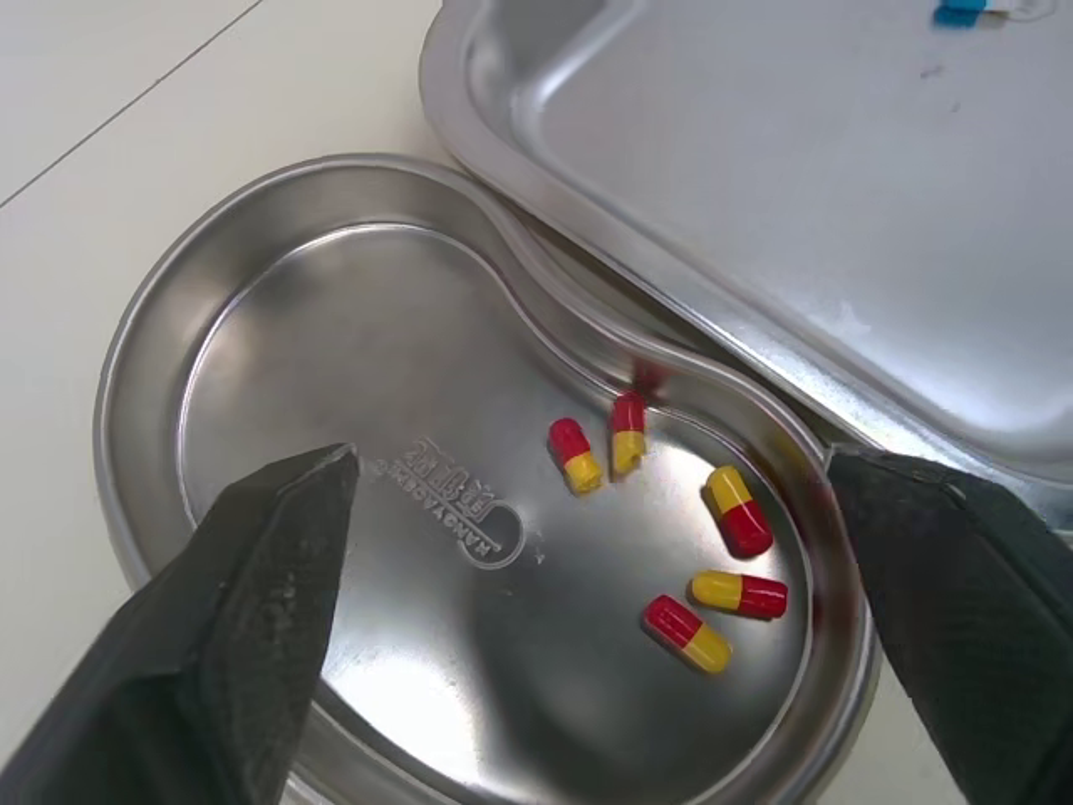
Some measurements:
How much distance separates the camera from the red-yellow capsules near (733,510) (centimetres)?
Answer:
14.0 cm
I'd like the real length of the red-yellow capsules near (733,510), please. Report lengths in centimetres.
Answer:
2.0 cm
